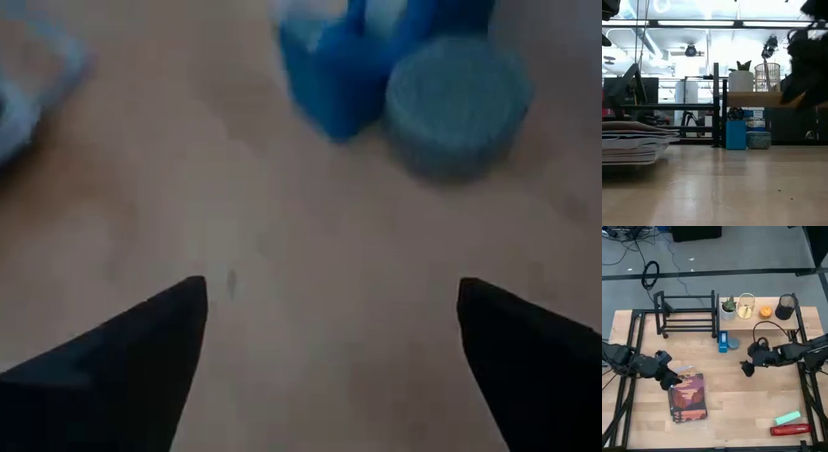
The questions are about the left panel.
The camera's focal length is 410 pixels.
How far is the fingertip position from the blue box at (340, 66)? 123 millimetres.
From the wrist camera view, is the grey round tin at (456, 102) on the gripper's left side? (yes/no) No.
how far forward along the gripper's pointing direction is the grey round tin at (456, 102) relative to the finger tips 98 millimetres.
vertical gripper-frame offset to the grey round tin at (456, 102)? Up by 44 millimetres.
